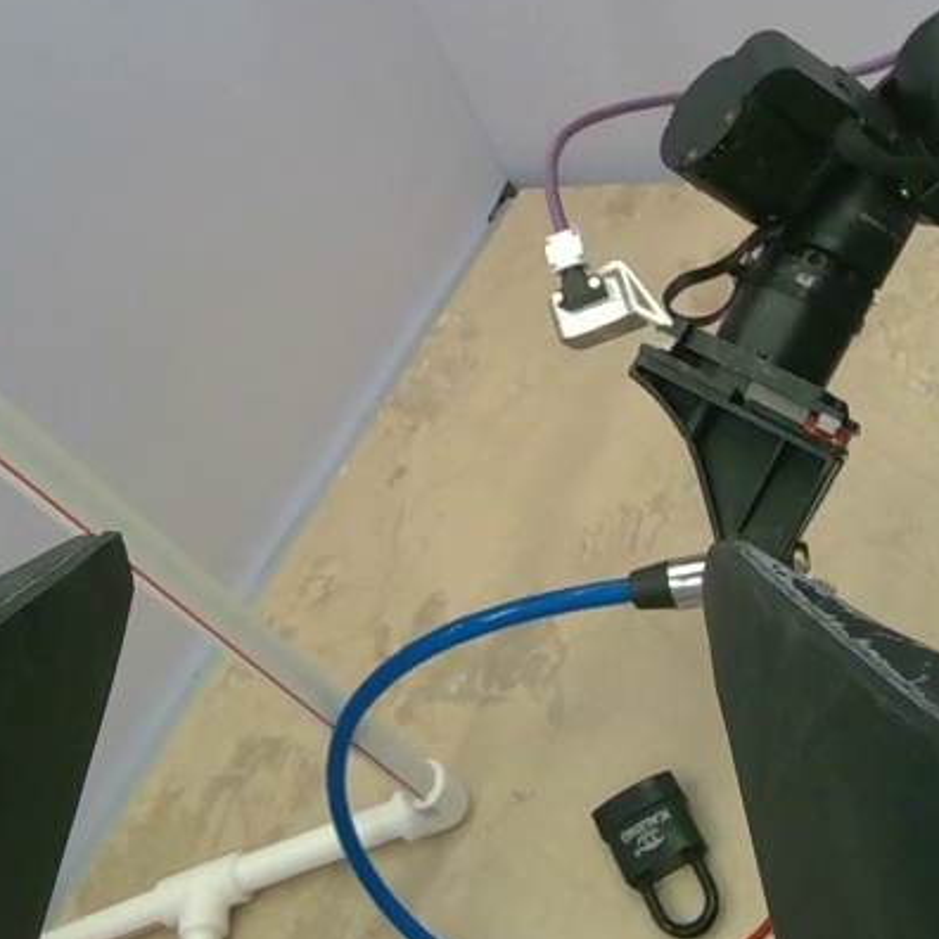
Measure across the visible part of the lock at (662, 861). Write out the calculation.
True span ≈ 5.0 cm
Edge pixels: (626, 880), (702, 842)
Apparent span = √((702 − 626)² + (880 − 842)²) = 85 px
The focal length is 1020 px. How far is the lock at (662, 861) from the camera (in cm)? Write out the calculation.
Depth = focal length × true span / apparent span = 1020 × 5.0 / 85 = 60.0 cm
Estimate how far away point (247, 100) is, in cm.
90.6
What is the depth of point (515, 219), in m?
1.143
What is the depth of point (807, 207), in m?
0.446
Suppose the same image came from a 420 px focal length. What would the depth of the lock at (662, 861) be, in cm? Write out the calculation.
Depth = focal length × true span / apparent span = 420 × 5.0 / 85 = 24.7 cm
